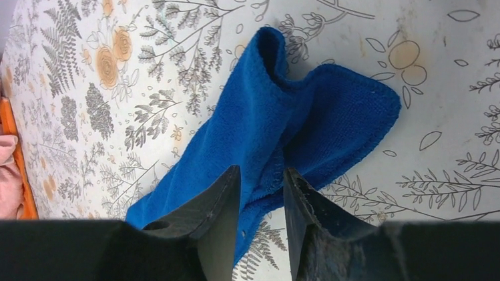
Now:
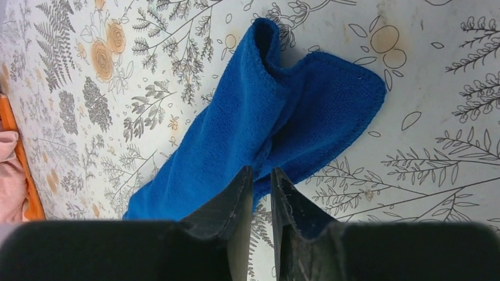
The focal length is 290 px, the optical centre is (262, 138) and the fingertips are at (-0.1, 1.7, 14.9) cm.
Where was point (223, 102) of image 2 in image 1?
[226, 111]
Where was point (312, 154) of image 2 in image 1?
[319, 169]
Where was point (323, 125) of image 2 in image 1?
[335, 140]
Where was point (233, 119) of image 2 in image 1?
[238, 129]
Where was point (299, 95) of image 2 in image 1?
[309, 108]
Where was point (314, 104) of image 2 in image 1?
[327, 119]
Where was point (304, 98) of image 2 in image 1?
[316, 113]
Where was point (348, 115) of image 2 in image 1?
[361, 130]
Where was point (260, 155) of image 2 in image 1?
[267, 168]
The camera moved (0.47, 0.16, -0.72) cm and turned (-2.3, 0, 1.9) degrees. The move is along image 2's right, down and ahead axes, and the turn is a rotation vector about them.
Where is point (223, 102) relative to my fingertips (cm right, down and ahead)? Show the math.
In image 1: (226, 111)
Lens distortion: small
Corrected for the turn = (226, 111) rotated by (2.3, 0, -1.9) degrees = (225, 100)
Disparity in x = 225 − 223 = 2 px, too small to triangulate
Depth by eye ≈ 17.0 cm
Right of the camera = (x − centre x) × depth ÷ focal length = (223 − 262) × 17.0 ÷ 290 = -2.3 cm
Down from the camera = (y − centre y) × depth ÷ focal length = (102 − 138) × 17.0 ÷ 290 = -2.1 cm
From the fingertips = (right, down, depth) − fingertips = (-2.3, -2.1, 17.0) − (-0.1, 1.7, 14.9) = (-2.2, -3.8, 2.1) cm
Would the fingertips close on that exact spot? no
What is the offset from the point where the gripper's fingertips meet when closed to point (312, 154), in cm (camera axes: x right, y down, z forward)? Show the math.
In image 1: (319, 169)
Lens distortion: small
Corrected for the turn = (319, 169) rotated by (2.3, 0, -1.9) degrees = (320, 155)
Disparity in x = 320 − 312 = 8 px, too small to triangulate
Depth by eye ≈ 16.4 cm
Right of the camera = (x − centre x) × depth ÷ focal length = (312 − 262) × 16.4 ÷ 290 = 2.8 cm
Down from the camera = (y − centre y) × depth ÷ focal length = (154 − 138) × 16.4 ÷ 290 = 0.9 cm
From the fingertips = (right, down, depth) − fingertips = (2.8, 0.9, 16.4) − (-0.1, 1.7, 14.9) = (2.9, -0.8, 1.5) cm
Would the fingertips close on that exact spot? no
